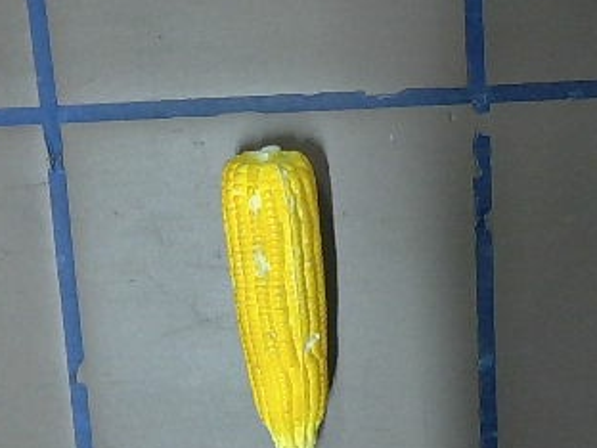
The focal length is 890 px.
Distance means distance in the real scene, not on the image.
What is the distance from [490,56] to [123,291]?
249 mm

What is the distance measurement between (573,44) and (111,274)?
0.291 metres

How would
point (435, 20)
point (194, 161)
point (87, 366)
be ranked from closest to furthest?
point (435, 20), point (194, 161), point (87, 366)

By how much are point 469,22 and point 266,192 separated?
144 mm

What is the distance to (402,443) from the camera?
53.7 cm

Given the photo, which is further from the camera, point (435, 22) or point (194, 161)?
point (194, 161)

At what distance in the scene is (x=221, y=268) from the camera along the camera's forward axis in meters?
0.517

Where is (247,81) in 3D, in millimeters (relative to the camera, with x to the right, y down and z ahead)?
(-28, -79, 488)

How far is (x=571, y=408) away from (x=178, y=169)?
26.8 centimetres

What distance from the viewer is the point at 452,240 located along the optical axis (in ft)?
1.648

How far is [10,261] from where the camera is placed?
524 millimetres

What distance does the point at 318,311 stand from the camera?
48.5 cm

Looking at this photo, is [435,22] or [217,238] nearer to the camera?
[435,22]

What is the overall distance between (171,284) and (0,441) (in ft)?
0.475

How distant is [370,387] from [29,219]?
220 mm

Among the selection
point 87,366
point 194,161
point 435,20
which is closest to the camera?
point 435,20

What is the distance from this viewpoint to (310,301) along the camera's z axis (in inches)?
18.87

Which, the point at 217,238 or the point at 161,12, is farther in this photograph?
the point at 217,238

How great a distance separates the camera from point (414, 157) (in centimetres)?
49.2

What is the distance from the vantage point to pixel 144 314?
20.77 inches

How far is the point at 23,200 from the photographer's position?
0.514 meters

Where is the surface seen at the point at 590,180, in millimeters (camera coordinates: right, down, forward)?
(164, -24, 487)

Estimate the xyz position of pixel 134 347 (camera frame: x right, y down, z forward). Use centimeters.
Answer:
(-9.5, 7.2, 53.3)
